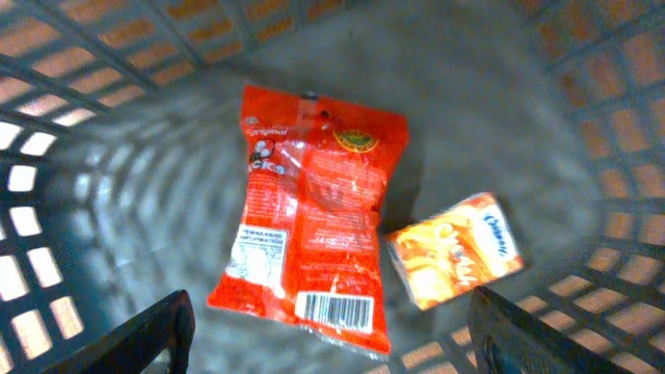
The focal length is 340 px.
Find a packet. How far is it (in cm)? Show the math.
Pixel: (326, 143)
Edge pixels: (298, 324), (337, 101)
Size in the image = sqrt((337 - 298)^2 + (324 - 101)^2) = 226 px
Real size ≈ 14.1 cm
Depth = focal length * real size / size in the image = 340 * 14.1 / 226 = 21.2 cm
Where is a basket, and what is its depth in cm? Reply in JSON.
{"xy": [523, 79], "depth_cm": 24.2}
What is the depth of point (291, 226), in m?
0.191
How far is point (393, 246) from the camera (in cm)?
22.1
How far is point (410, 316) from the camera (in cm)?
23.7
